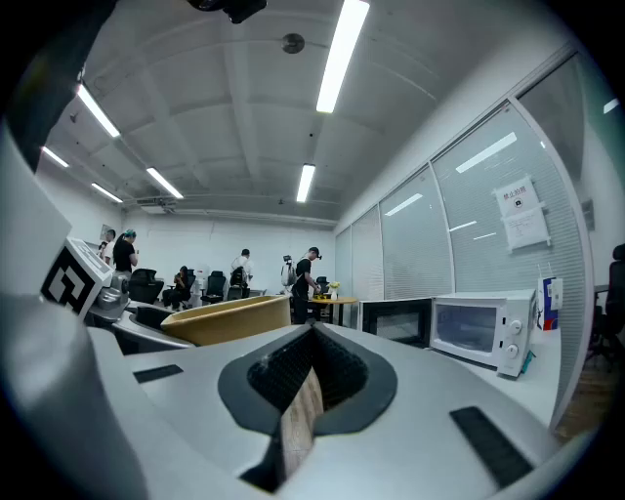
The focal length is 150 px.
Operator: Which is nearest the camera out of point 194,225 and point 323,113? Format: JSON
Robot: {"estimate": "point 323,113"}
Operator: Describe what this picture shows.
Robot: A fisheye view from a gripper shows a bright room with several people in the background, a white microwave on the right, a tan basin-like object and a wall of glass panels.
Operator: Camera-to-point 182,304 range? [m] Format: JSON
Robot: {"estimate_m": 2.87}
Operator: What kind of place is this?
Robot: An indoor office or workshop
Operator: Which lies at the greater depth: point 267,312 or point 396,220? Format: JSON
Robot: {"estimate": "point 396,220"}
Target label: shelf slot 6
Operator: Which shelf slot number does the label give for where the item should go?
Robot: The label gives shelf slot 6.
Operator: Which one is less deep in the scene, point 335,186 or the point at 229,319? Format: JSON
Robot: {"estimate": "point at 229,319"}
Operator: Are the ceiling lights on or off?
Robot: The ceiling lights are on.
